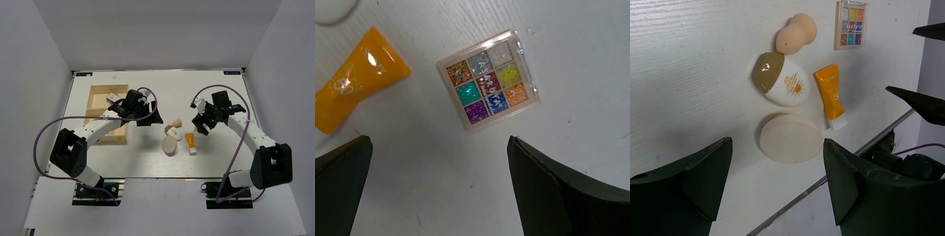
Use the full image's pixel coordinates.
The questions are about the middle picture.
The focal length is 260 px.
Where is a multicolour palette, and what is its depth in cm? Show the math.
Position in the image: (490, 80)
Edge pixels: (453, 97), (526, 66)
Apparent span = sqrt((526 - 453)^2 + (97 - 66)^2) = 79 px
True span ≈ 6.9 cm
Distance from the camera = focal length * true span / apparent span = 260 * 6.9 / 79 = 22.7 cm
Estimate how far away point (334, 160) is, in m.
0.10
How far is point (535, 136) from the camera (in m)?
0.25
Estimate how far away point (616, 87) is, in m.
0.24
